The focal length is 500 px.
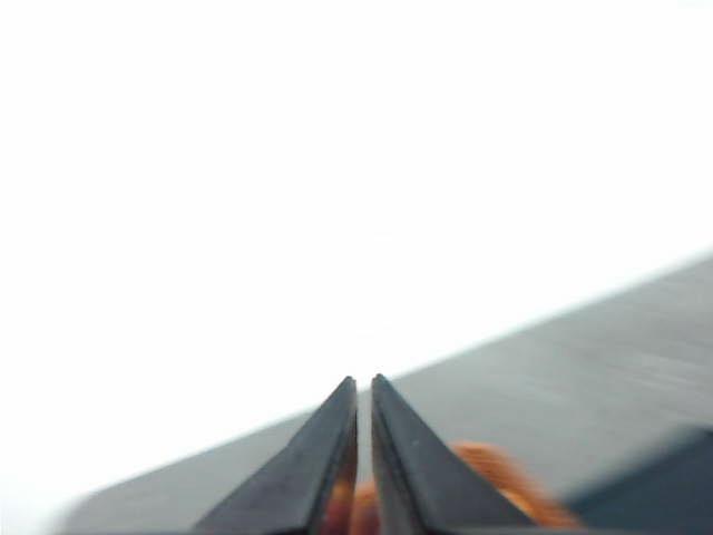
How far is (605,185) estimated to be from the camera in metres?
0.901

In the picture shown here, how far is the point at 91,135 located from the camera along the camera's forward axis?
62.2 centimetres

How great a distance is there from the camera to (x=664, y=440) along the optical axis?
581 mm

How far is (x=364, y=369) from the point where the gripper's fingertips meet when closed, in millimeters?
710

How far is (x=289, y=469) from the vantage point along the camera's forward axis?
81 mm

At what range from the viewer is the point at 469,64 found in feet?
2.505

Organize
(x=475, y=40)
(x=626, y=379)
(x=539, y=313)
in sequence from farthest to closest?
(x=539, y=313) → (x=475, y=40) → (x=626, y=379)

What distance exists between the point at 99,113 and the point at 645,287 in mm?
939

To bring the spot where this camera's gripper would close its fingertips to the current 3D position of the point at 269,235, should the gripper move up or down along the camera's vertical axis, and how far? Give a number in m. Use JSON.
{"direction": "up", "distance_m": 0.076}

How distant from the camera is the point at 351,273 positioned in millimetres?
775

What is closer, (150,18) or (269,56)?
(150,18)

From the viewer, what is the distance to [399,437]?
0.296 feet

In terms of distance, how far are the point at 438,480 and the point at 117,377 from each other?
2.369 ft

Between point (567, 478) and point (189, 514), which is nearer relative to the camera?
point (567, 478)

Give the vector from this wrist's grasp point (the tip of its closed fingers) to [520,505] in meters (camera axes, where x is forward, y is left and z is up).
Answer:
(0.344, -0.142, -0.188)

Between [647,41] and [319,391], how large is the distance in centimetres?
80.4

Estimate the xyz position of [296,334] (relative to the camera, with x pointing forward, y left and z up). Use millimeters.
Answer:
(767, 103, -101)

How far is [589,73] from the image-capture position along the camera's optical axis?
83.7 cm

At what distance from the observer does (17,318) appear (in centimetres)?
64.2

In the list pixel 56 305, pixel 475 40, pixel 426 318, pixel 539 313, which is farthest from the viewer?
pixel 539 313

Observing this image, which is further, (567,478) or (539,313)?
(539,313)

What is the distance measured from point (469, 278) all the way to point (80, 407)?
0.608m

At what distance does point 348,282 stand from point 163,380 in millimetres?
299

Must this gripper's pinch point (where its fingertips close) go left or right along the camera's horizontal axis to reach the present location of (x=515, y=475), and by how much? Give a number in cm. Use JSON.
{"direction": "right", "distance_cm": 14.5}

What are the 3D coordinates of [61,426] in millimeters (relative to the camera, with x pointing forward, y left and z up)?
(688, 410, -214)

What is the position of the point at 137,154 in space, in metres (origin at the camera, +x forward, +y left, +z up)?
(0.643, 0.288, 0.144)

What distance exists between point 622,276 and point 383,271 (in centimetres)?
48.8
